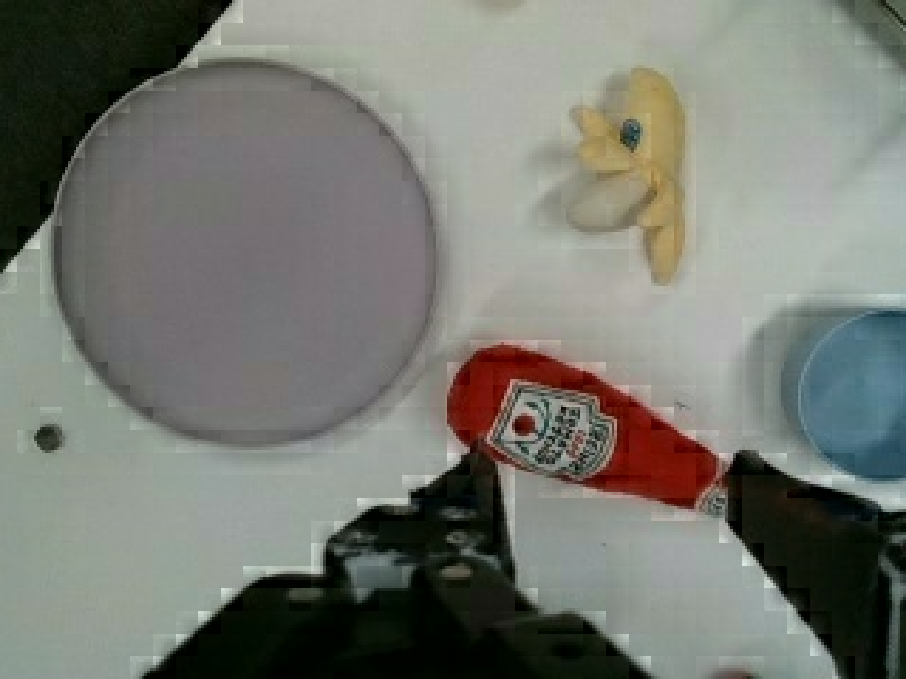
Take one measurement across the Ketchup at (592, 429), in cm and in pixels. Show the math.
True span ≈ 6.3 cm
Opposite edges: (575, 481), (608, 382)
Span in pixels = √((608 − 575)² + (481 − 382)²) = 104 px
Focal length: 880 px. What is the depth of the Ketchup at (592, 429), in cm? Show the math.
Depth = focal length × true span / span in pixels = 880 × 6.3 / 104 = 53.3 cm
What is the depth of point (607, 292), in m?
0.57
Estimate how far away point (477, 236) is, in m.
0.56
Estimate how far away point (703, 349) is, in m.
0.57
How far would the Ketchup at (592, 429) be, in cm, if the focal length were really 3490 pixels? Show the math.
Depth = focal length × true span / span in pixels = 3490 × 6.3 / 104 = 211.4 cm
